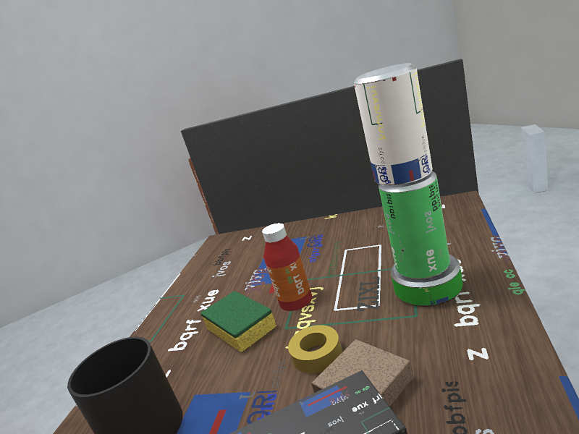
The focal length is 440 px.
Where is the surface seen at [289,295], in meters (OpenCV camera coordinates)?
(0.000, 0.106, 0.592)

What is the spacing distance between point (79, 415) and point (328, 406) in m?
0.353

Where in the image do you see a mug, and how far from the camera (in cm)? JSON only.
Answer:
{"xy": [129, 398], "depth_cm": 41.3}

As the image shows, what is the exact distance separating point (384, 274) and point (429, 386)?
21.7cm

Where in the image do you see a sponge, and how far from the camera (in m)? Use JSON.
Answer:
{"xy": [239, 320], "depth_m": 0.562}

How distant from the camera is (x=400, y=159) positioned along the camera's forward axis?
467 millimetres

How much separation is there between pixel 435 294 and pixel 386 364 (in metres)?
0.129

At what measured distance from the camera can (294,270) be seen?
1.910ft

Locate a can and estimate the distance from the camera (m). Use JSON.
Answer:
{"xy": [416, 228], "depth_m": 0.495}

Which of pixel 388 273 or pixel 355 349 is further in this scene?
pixel 388 273

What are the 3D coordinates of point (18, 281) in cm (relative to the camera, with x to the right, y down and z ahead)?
(-154.1, 36.4, 248.4)

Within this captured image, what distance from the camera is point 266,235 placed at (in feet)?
1.876

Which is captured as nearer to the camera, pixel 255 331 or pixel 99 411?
pixel 99 411

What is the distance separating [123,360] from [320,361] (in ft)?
0.716

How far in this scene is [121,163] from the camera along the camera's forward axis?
8.451 feet

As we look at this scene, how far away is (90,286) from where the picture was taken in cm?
266.1

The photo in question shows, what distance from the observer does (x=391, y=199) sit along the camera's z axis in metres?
0.492

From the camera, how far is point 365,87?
44.9 centimetres

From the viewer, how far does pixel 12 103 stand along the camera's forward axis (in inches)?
89.82

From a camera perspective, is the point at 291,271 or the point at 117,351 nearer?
the point at 117,351
